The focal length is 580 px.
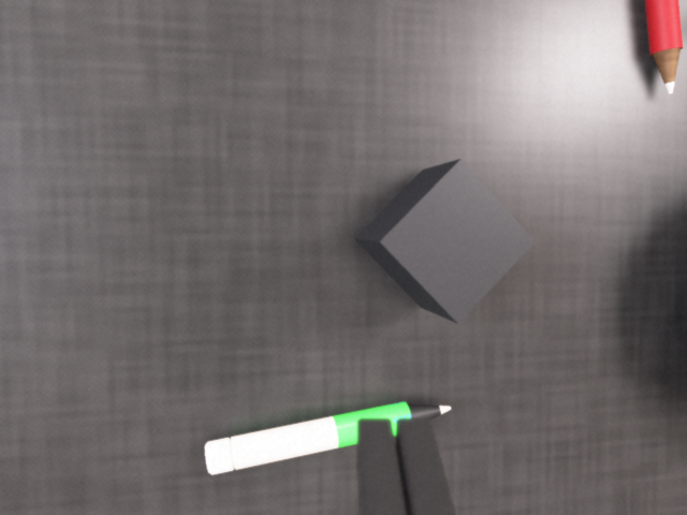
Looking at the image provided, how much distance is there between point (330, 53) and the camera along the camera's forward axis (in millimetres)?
216

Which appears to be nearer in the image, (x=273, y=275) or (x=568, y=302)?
(x=273, y=275)

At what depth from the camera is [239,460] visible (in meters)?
0.206

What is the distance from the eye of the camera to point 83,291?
204mm

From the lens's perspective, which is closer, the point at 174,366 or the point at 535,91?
the point at 174,366

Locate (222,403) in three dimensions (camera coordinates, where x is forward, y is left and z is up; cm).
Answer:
(21.5, 4.5, -5.4)

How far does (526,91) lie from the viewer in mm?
232

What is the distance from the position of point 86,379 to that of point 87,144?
0.271 ft

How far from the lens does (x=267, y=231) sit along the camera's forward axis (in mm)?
215

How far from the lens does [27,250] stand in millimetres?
199

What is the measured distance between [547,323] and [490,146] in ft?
0.251

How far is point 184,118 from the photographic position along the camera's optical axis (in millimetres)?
207

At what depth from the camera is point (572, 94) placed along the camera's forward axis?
0.236 meters

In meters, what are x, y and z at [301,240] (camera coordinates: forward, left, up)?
(0.218, 0.016, 0.006)

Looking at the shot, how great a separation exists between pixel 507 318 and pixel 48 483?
0.182 meters

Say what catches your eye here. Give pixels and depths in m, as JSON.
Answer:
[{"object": "marker", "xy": [304, 437], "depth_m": 0.211}]

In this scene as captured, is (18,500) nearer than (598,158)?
Yes

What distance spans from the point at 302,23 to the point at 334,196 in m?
0.065
